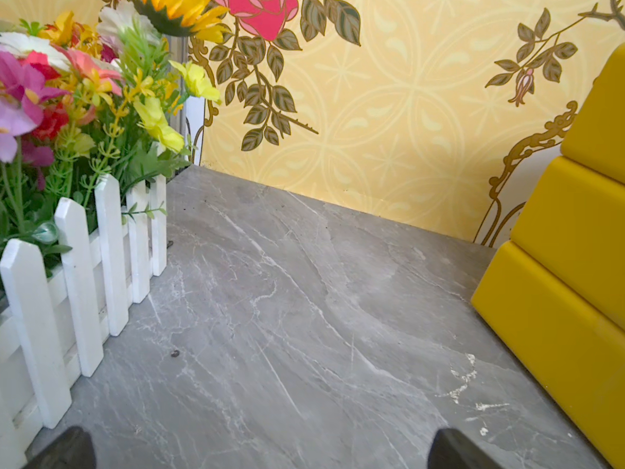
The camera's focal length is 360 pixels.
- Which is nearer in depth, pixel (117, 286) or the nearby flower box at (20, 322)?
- the nearby flower box at (20, 322)
